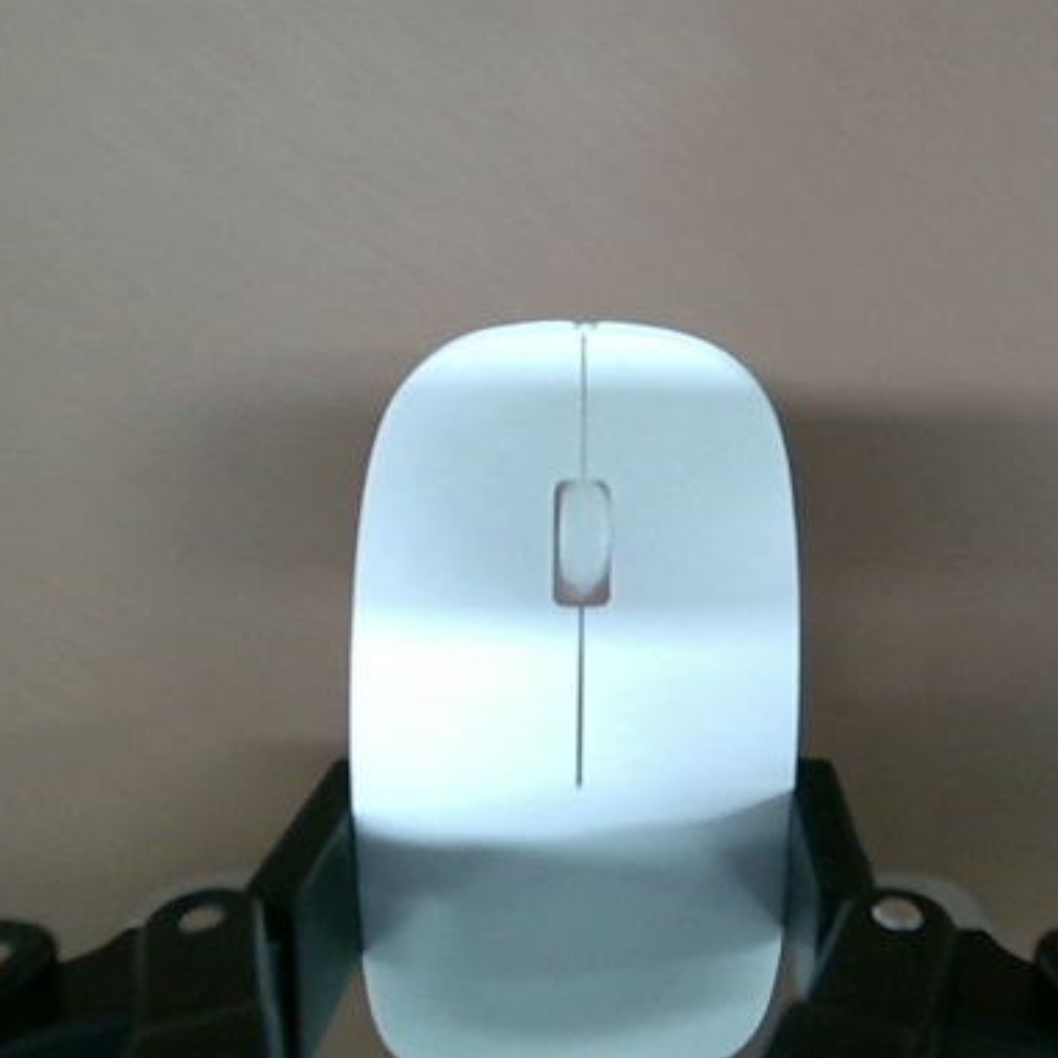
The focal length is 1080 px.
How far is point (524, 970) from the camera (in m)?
0.139
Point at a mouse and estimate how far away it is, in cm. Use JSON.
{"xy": [571, 646], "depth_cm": 13.5}
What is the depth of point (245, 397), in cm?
18.4
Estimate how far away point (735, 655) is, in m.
0.138
